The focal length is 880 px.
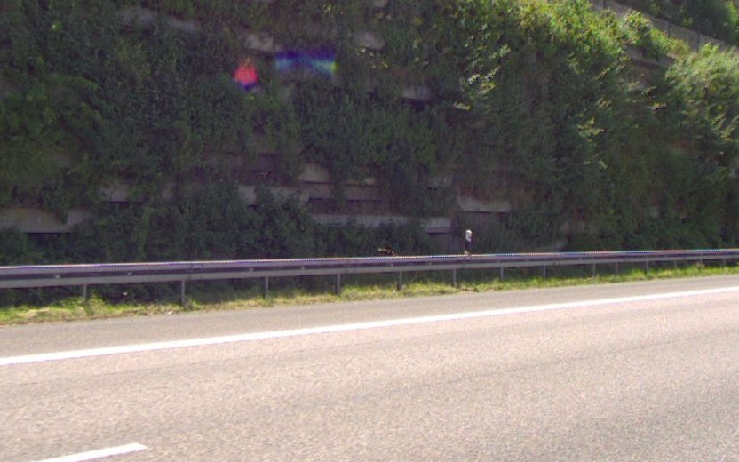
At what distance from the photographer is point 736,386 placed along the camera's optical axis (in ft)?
28.5

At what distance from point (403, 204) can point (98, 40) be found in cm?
993

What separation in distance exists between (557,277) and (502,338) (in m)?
12.7

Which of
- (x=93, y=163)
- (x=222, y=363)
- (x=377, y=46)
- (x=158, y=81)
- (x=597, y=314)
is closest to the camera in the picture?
(x=222, y=363)

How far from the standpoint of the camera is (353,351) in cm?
1021

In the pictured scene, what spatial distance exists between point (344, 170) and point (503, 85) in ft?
26.9

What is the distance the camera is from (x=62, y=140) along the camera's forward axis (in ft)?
54.7

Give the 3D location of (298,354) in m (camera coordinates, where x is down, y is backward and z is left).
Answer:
(1.34, -9.89, 0.81)

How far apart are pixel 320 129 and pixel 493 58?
8108mm

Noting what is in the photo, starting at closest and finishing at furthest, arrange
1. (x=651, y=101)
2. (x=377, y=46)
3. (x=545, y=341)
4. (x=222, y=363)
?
(x=222, y=363) → (x=545, y=341) → (x=377, y=46) → (x=651, y=101)

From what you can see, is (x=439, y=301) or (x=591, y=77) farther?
(x=591, y=77)

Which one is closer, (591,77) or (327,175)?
(327,175)

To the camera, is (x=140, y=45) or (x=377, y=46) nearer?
(x=140, y=45)

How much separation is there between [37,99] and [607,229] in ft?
73.3

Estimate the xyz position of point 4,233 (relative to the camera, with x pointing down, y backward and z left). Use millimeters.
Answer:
(48, -15643, 6771)

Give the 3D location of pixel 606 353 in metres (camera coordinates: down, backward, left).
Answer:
(1.36, -10.65, -2.67)

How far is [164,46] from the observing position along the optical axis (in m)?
19.9

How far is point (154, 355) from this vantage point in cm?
953

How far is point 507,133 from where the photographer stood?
1113 inches

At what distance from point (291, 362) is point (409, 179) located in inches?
598

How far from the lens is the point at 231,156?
777 inches

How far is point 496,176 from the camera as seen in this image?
29.4 meters

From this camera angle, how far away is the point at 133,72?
58.7 ft
